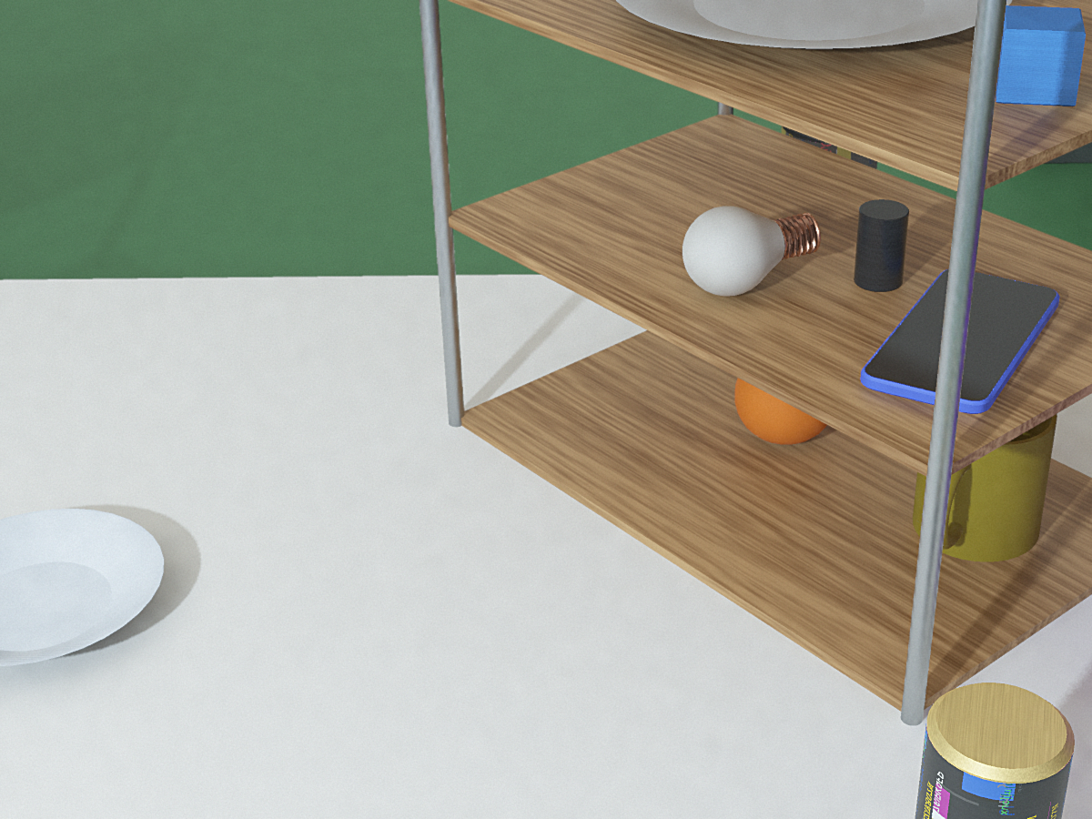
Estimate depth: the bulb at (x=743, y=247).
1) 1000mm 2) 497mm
1
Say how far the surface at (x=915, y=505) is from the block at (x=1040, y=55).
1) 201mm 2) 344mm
2
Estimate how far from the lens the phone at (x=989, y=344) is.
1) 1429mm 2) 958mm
2
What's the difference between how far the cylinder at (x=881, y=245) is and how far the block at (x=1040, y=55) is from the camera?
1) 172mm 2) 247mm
1
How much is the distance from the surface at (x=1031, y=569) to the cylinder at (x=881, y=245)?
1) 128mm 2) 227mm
2
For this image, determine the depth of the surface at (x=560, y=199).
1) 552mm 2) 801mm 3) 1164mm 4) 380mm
3
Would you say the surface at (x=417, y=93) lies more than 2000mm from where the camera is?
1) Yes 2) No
1
